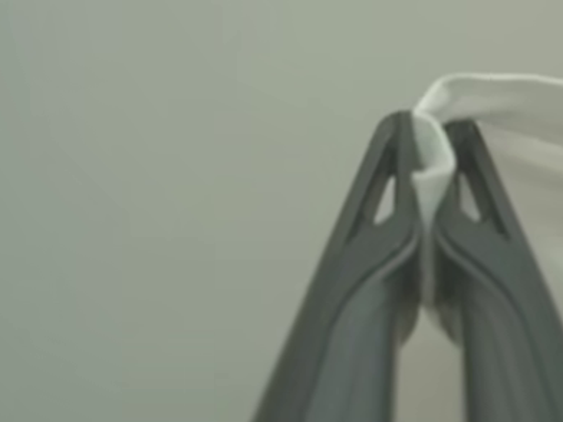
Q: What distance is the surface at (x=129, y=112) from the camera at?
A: 36.8cm
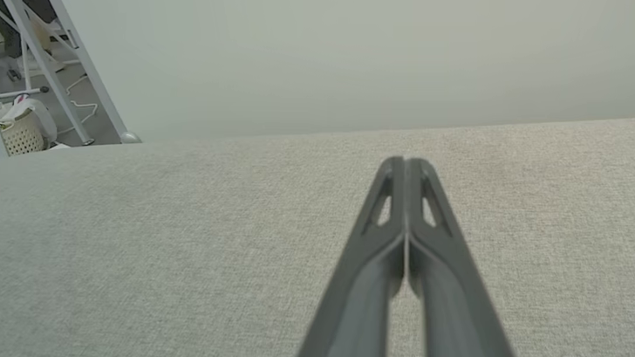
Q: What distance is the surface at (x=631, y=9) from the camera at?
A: 39.0cm
